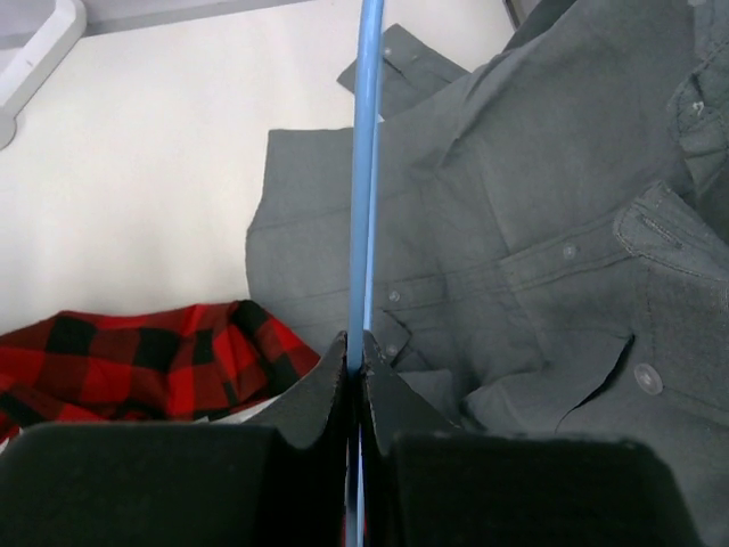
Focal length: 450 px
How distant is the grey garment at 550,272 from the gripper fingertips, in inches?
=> 8.5 inches
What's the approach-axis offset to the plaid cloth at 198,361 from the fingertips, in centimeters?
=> 11.9 centimeters
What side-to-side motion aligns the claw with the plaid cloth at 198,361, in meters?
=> 0.145 meters left
